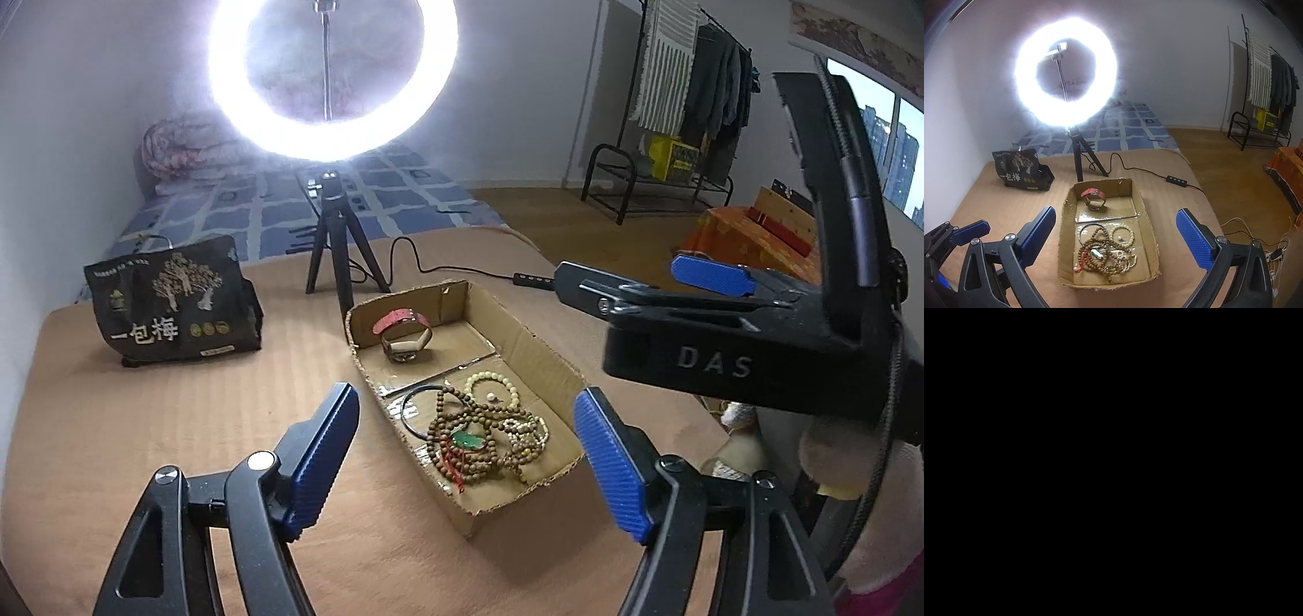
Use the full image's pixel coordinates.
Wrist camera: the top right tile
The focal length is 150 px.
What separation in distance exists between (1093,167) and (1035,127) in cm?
85.3

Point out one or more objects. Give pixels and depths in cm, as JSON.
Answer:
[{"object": "cardboard box", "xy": [1140, 213], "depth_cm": 32.1}]

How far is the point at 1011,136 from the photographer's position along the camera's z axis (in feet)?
2.605

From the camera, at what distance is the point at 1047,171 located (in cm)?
44.6

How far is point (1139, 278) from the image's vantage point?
21.5 centimetres

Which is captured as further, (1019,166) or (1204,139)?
(1204,139)

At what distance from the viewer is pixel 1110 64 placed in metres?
0.247

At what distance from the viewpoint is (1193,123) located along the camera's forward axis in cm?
163.3

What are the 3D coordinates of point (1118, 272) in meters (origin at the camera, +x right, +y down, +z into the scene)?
(0.006, 0.194, 0.211)

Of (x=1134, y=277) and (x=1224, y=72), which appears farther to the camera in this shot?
(x=1224, y=72)

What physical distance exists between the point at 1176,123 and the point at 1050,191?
166.1cm

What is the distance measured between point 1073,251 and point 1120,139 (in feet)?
1.924

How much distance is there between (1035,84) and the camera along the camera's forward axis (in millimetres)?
303

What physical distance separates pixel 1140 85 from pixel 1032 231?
163.7cm

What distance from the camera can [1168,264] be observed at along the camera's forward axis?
0.237 m

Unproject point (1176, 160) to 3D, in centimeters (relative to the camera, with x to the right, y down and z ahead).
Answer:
(24.5, -1.8, 54.7)

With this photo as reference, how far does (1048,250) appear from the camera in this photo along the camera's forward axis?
10.79 inches

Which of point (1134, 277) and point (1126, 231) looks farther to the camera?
point (1126, 231)
